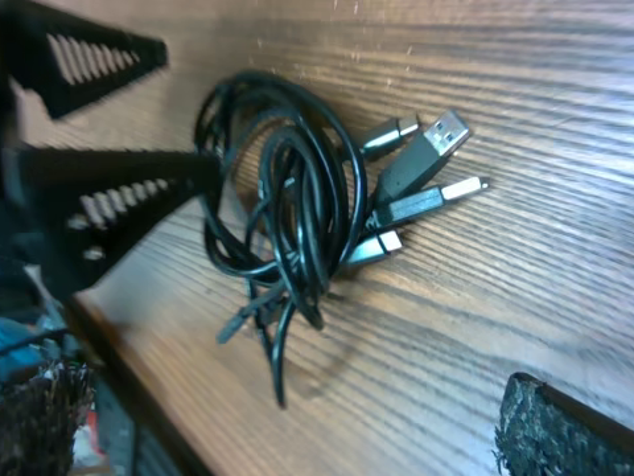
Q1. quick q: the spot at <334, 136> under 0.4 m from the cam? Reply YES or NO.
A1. YES.

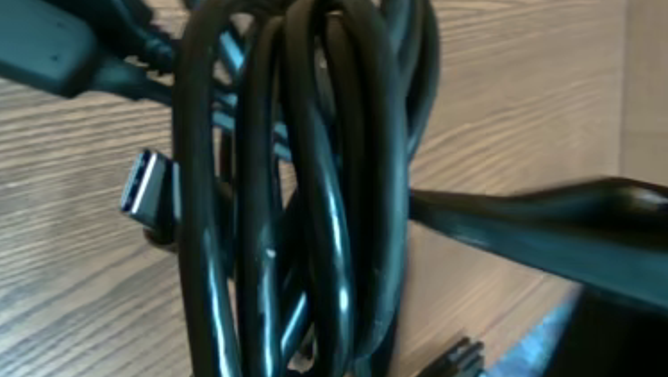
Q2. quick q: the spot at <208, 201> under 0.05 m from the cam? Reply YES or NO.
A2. NO.

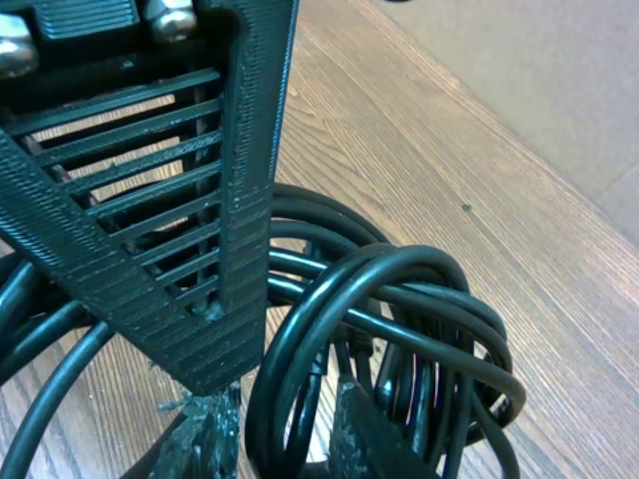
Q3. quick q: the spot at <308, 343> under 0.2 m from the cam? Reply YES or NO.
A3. YES.

